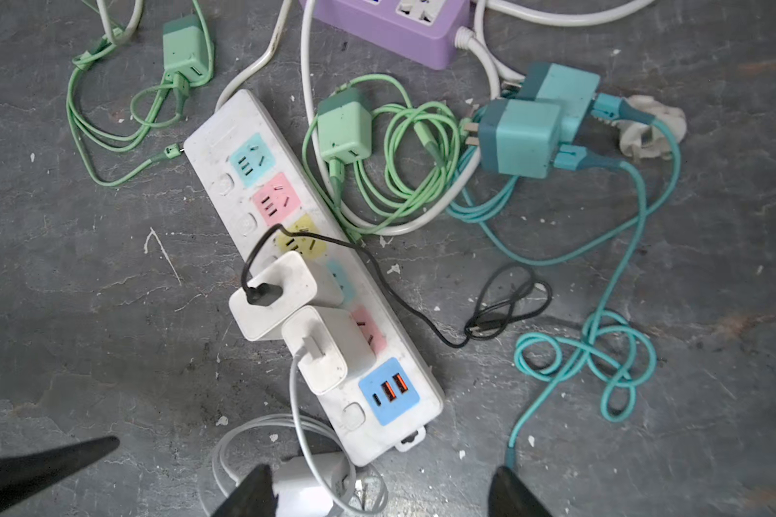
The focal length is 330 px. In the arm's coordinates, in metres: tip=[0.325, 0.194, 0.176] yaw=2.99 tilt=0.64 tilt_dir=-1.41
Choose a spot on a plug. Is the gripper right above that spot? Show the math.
Plug: at (323, 330)
Going straight down, the gripper lands at: (425, 399)
Offset right in the image ≈ -0.051 m
Offset up in the image ≈ 0.044 m
Image right, in the arm's axes = (cos(yaw), sin(yaw)) = (cos(2.99), sin(2.99)) = (-0.989, 0.151)
Image up, in the arm's axes = (-sin(yaw), cos(yaw)) = (-0.151, -0.989)
Move = offset right × image right + offset up × image up = -0.051 × (-0.989, 0.151) + 0.044 × (-0.151, -0.989) = (0.044, -0.051) m
New position = tip + move = (0.325, 0.194) + (0.044, -0.051) = (0.369, 0.143) m
Length of the move = √(0.044² + (-0.051)²) = 0.067 m
Lined up (within 0.02 m)? 0.067 ≥ 0.02, so no
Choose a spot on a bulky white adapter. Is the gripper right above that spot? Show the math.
Bulky white adapter: at (310, 287)
Going straight down, the gripper lands at: (425, 399)
Offset right in the image ≈ -0.061 m
Offset up in the image ≈ 0.068 m
Image right, in the arm's axes = (cos(yaw), sin(yaw)) = (cos(2.99), sin(2.99)) = (-0.989, 0.151)
Image up, in the arm's axes = (-sin(yaw), cos(yaw)) = (-0.151, -0.989)
Move = offset right × image right + offset up × image up = -0.061 × (-0.989, 0.151) + 0.068 × (-0.151, -0.989) = (0.050, -0.076) m
New position = tip + move = (0.325, 0.194) + (0.050, -0.076) = (0.375, 0.118) m
Length of the move = √(0.050² + (-0.076)²) = 0.091 m
Lined up (within 0.02 m)? 0.091 ≥ 0.02, so no
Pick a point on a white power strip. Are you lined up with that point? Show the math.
White power strip: at (245, 163)
Going straight down, the gripper lands at: (425, 399)
Offset right in the image ≈ -0.147 m
Offset up in the image ≈ 0.178 m
Image right, in the arm's axes = (cos(yaw), sin(yaw)) = (cos(2.99), sin(2.99)) = (-0.989, 0.151)
Image up, in the arm's axes = (-sin(yaw), cos(yaw)) = (-0.151, -0.989)
Move = offset right × image right + offset up × image up = -0.147 × (-0.989, 0.151) + 0.178 × (-0.151, -0.989) = (0.119, -0.198) m
New position = tip + move = (0.325, 0.194) + (0.119, -0.198) = (0.444, -0.004) m
Length of the move = √(0.119² + (-0.198)²) = 0.231 m
Lined up (within 0.02 m)? 0.231 ≥ 0.02, so no
